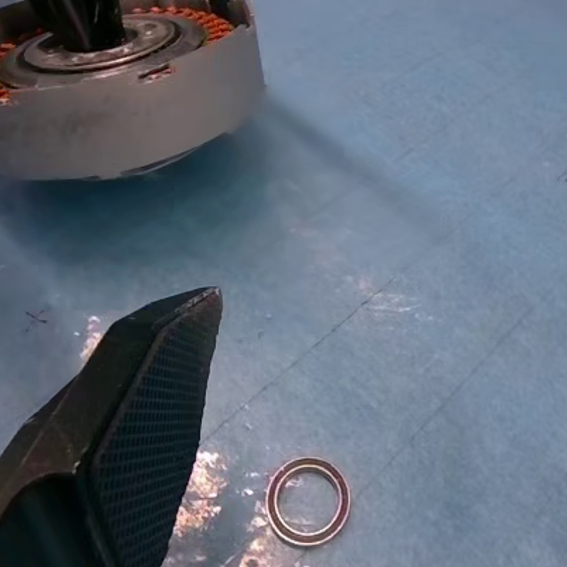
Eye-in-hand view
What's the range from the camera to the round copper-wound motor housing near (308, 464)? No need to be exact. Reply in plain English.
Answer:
The distance from the camera to the round copper-wound motor housing near (308, 464) is 14 cm.
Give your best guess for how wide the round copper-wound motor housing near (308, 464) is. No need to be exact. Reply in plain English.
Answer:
Edge to edge, the round copper-wound motor housing near (308, 464) spans 2 cm.
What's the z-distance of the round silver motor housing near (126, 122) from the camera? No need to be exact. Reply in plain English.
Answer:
The estimated depth of the round silver motor housing near (126, 122) from the camera is 15 cm.
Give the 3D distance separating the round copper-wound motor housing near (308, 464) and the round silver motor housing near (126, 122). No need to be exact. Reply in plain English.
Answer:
The actual distance between the round copper-wound motor housing near (308, 464) and the round silver motor housing near (126, 122) is close to 10 cm.
